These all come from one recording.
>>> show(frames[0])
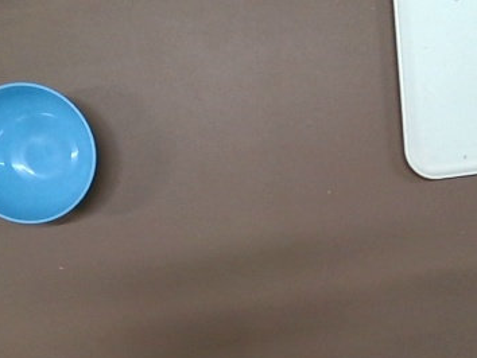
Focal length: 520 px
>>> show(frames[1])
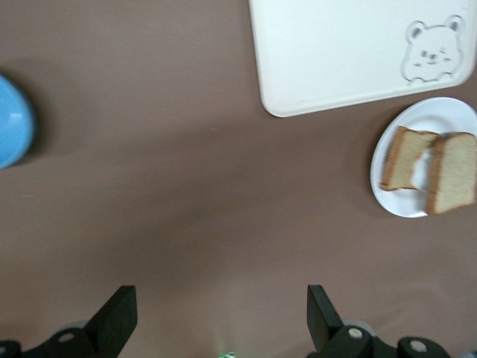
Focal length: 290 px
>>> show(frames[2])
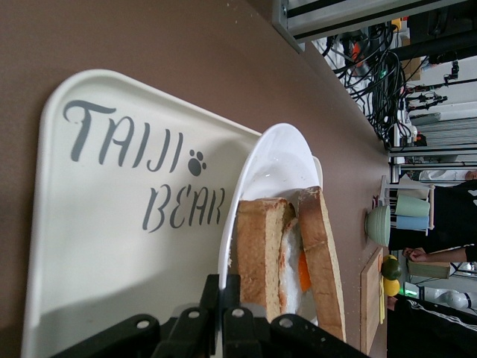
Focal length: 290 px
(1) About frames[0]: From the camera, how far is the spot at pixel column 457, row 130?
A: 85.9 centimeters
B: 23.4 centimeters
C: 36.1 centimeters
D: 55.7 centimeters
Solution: D: 55.7 centimeters
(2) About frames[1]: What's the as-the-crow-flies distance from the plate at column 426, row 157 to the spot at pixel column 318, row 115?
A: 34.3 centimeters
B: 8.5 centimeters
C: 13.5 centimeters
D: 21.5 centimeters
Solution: D: 21.5 centimeters
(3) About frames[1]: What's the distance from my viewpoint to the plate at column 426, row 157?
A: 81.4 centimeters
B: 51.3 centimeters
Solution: B: 51.3 centimeters
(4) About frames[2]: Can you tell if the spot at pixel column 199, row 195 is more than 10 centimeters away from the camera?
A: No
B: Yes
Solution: B: Yes
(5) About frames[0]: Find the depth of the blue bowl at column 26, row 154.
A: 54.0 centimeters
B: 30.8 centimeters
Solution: A: 54.0 centimeters
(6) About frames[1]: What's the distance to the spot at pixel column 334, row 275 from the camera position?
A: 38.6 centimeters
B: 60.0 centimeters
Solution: B: 60.0 centimeters
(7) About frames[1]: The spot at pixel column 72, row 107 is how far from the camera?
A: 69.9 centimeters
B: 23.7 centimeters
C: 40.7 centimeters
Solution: C: 40.7 centimeters
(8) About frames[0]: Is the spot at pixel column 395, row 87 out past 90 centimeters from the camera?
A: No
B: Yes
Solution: A: No
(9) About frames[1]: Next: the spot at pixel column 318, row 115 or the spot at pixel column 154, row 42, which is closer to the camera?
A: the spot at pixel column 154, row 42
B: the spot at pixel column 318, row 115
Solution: A: the spot at pixel column 154, row 42
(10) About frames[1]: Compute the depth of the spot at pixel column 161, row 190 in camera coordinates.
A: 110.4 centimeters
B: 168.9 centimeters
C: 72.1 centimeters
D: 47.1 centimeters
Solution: D: 47.1 centimeters
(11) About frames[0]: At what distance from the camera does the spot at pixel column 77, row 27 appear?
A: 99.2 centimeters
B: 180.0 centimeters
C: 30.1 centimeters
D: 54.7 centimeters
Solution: D: 54.7 centimeters
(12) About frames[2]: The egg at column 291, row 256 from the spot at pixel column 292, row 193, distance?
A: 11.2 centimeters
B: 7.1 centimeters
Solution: B: 7.1 centimeters
